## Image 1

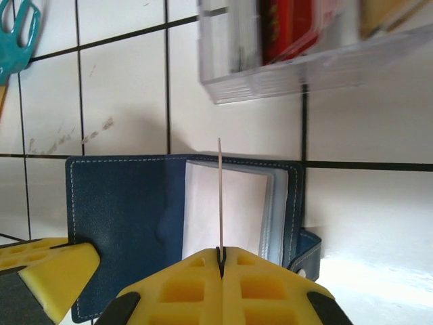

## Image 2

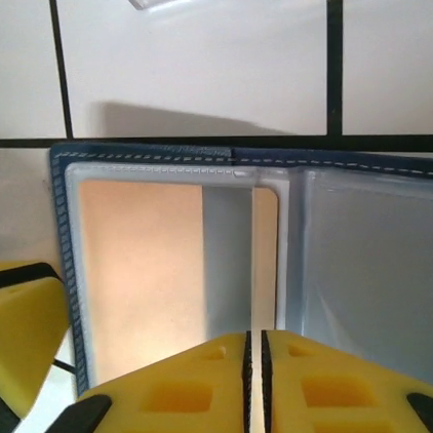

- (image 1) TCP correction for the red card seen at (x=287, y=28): right: 1 inch, up: 3 inches
